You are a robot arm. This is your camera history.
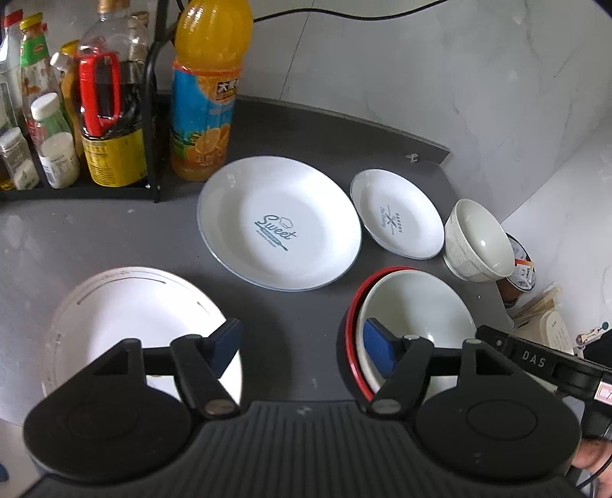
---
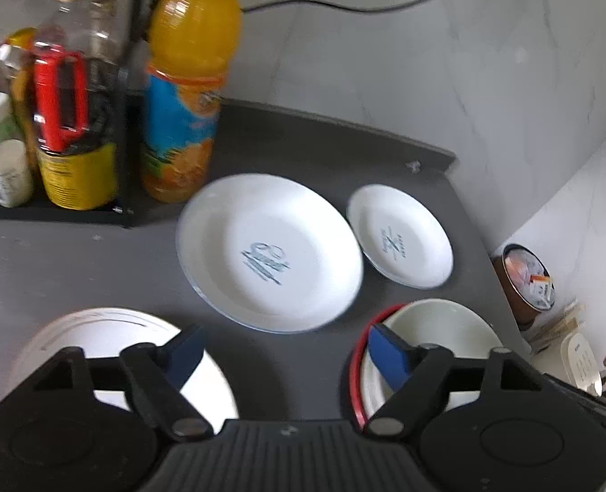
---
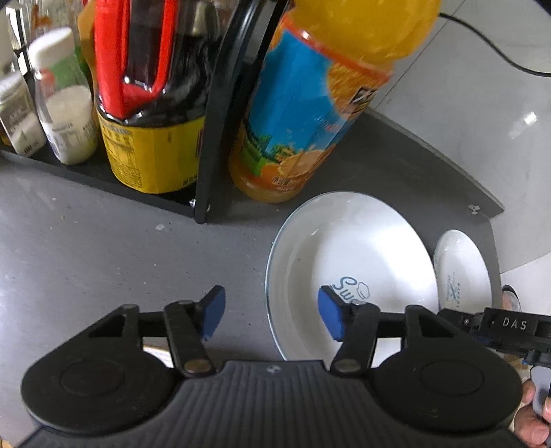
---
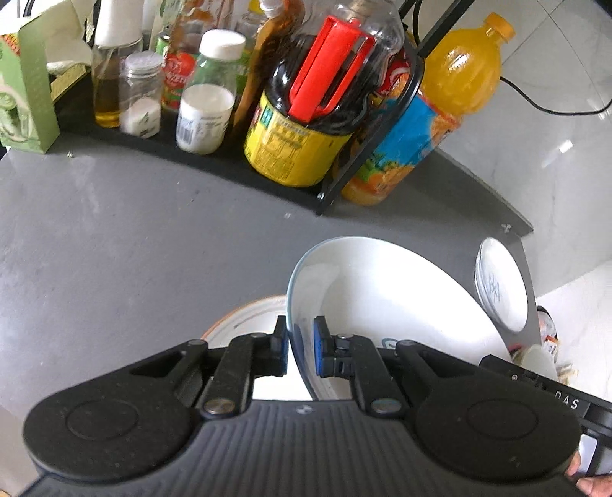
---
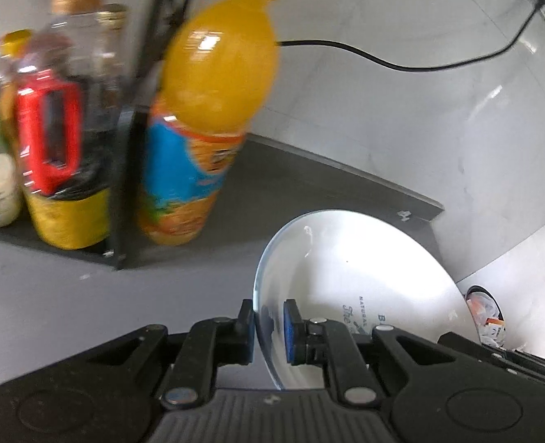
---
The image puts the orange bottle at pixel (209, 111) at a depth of 195 millimeters.
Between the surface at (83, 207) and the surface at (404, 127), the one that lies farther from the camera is the surface at (404, 127).
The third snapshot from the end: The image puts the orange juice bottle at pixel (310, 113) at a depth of 147 millimeters.
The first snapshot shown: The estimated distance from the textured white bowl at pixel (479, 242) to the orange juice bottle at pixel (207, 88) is 505 millimeters.
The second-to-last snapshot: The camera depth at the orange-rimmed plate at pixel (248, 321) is 216 millimeters.
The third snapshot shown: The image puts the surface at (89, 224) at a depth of 191 millimeters.
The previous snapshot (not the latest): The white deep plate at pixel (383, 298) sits 211 millimeters from the camera.
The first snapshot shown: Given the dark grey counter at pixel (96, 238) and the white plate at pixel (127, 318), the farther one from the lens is the dark grey counter.
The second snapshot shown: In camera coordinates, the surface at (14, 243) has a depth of 270 millimeters.
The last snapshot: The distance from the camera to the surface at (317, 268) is 192 millimeters.
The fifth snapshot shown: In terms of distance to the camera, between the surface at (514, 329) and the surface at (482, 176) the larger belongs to the surface at (514, 329).
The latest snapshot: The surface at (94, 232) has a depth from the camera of 253 millimeters.
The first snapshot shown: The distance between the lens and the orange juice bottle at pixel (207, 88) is 248 millimeters.
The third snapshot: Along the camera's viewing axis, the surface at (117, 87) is 107 millimeters out.
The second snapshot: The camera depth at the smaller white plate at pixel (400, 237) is 482 millimeters.
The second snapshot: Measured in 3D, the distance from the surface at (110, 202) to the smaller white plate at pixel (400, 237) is 390 millimeters.
